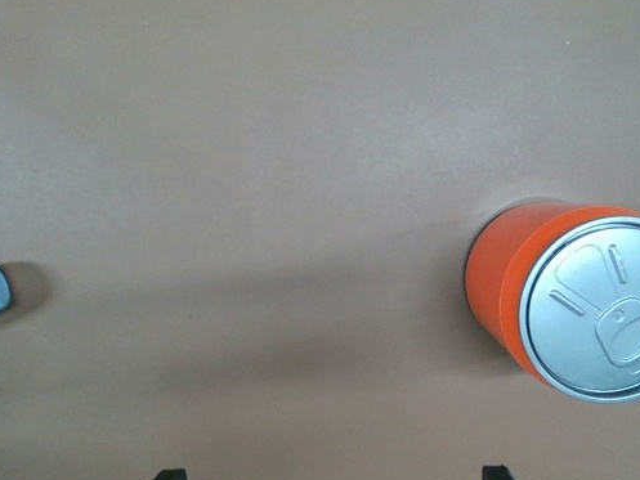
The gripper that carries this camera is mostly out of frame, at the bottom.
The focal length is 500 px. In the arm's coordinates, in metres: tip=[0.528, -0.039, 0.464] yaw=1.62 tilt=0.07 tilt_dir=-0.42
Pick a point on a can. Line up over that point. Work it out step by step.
Can: at (592, 294)
Where the gripper would land: (368, 273)
Gap right in the picture ≈ 0.196 m
Gap up in the picture ≈ 0.009 m (measured in the arm's xy plane; from this camera angle, the point appears below the landing spot)
Picture right, in the arm's axes = (cos(yaw), sin(yaw)) = (cos(1.62), sin(1.62)) = (-0.049, 0.999)
Picture up, in the arm's axes = (-sin(yaw), cos(yaw)) = (-0.999, -0.049)
Move = gap right × picture right + gap up × picture up = 0.196 × (-0.049, 0.999) + 0.009 × (-0.999, -0.049) = (-0.019, 0.195) m
Goal = tip + move = (0.528, -0.039) + (-0.019, 0.195) = (0.509, 0.156) m
Distance to move = √((-0.019)² + 0.195²) = 0.196 m
Lined up already (within 0.02 m)? 0.196 ≥ 0.02, so no
